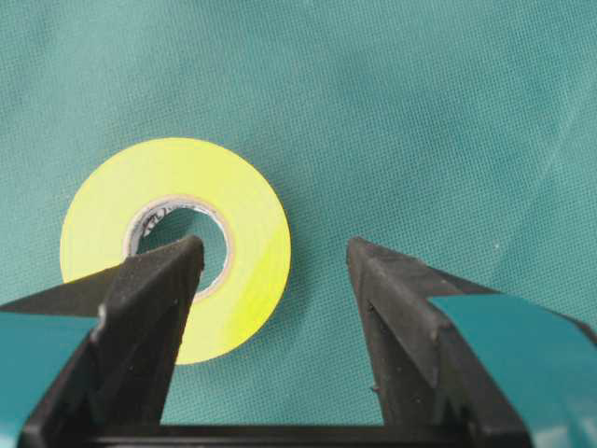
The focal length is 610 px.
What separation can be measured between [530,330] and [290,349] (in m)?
0.137

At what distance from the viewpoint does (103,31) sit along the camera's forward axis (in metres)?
0.217

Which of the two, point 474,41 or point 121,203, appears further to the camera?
point 474,41

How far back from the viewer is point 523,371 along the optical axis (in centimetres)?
7.9

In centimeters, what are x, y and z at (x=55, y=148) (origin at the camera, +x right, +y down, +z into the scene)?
(-8.4, -3.0, 21.3)

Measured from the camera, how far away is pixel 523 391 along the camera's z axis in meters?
0.078

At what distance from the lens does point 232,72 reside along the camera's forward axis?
22.1cm

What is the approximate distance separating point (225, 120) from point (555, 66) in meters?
0.129

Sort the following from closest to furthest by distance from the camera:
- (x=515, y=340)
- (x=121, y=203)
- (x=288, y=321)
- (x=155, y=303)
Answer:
(x=515, y=340)
(x=155, y=303)
(x=121, y=203)
(x=288, y=321)

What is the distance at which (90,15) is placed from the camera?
21.7 cm

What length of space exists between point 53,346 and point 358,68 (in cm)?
17.3

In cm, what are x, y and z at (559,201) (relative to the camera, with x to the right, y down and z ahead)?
(10.1, -1.2, 23.1)

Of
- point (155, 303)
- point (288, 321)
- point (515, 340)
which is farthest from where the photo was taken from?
point (288, 321)

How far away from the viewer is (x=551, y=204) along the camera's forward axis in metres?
0.230

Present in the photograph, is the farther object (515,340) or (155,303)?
(155,303)

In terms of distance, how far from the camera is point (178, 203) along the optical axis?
0.200 m

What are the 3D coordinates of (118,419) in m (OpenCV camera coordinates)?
(-0.033, 0.035, 0.114)

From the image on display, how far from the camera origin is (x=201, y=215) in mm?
215

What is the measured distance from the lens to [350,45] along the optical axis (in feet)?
0.743

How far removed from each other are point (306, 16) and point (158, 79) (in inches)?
2.35

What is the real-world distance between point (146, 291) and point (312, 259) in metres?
0.115

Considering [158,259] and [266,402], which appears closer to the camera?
[158,259]
